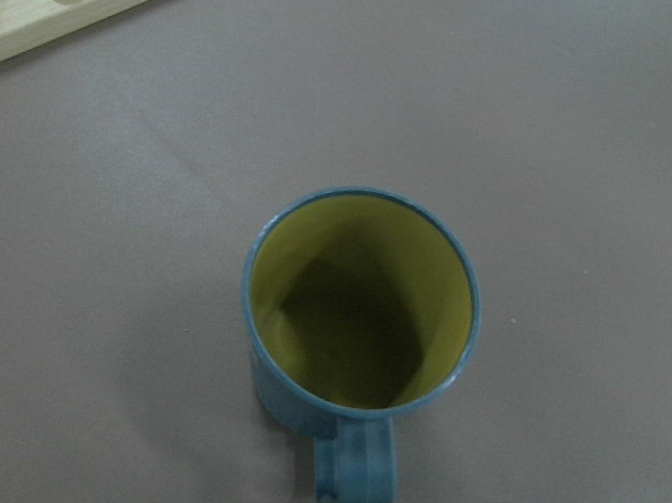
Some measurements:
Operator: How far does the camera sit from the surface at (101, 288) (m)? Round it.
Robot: approx. 0.25 metres
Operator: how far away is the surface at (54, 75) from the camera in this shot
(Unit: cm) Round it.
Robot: approx. 31 centimetres
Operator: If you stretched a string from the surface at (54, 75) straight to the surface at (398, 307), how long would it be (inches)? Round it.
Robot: approx. 10 inches
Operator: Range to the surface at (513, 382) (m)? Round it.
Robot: approx. 0.26 metres
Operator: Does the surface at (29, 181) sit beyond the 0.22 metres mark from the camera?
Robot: yes
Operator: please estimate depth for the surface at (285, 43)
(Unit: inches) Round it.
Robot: approx. 14 inches
